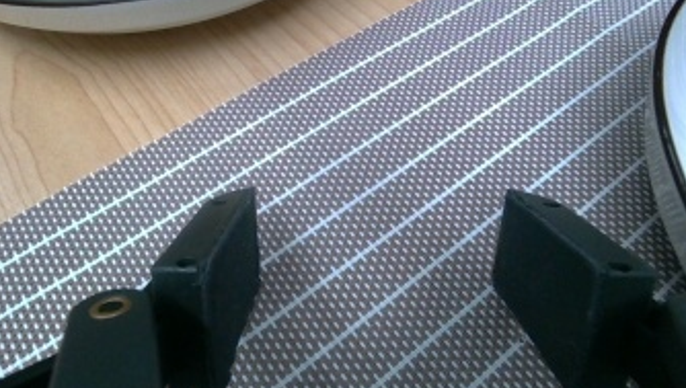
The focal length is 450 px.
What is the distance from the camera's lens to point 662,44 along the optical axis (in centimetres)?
10.3

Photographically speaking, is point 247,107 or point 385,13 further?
point 385,13

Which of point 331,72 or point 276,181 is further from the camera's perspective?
point 331,72

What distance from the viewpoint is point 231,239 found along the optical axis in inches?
2.99

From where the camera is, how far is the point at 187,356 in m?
0.066

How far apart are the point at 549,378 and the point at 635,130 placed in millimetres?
80

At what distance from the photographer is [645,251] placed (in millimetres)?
111

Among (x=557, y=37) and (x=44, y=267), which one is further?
(x=557, y=37)

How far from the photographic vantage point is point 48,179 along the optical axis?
120mm

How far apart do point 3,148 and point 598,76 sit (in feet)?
0.592

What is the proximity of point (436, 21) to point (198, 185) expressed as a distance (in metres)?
0.098

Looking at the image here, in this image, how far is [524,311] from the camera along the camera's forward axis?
0.085 m

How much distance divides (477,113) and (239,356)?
94mm

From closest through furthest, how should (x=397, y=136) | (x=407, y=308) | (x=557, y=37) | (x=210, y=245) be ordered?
(x=210, y=245) < (x=407, y=308) < (x=397, y=136) < (x=557, y=37)

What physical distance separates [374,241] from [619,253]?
0.056 meters

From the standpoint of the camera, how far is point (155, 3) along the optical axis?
11.4cm

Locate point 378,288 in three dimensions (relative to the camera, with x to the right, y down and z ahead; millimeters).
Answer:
(9, 22, 106)

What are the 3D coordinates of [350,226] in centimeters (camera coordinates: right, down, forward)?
(0.2, 0.8, 11.4)

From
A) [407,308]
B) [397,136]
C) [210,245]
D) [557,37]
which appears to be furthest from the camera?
[557,37]

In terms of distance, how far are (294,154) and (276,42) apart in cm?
4.7

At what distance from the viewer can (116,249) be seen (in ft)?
0.361

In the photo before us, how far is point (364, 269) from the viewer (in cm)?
10.8

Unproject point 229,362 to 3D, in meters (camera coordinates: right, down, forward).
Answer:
(-0.019, 0.028, 0.073)
